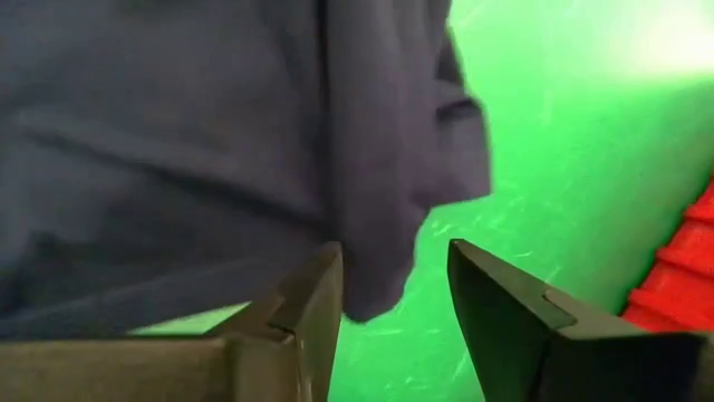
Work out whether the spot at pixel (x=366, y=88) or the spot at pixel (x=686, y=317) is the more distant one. the spot at pixel (x=686, y=317)
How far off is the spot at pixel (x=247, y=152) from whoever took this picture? ~4.6 in
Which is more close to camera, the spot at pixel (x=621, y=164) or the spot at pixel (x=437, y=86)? the spot at pixel (x=437, y=86)
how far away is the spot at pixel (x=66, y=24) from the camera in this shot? ~3.5 in
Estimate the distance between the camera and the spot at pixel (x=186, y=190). ~4.4 in
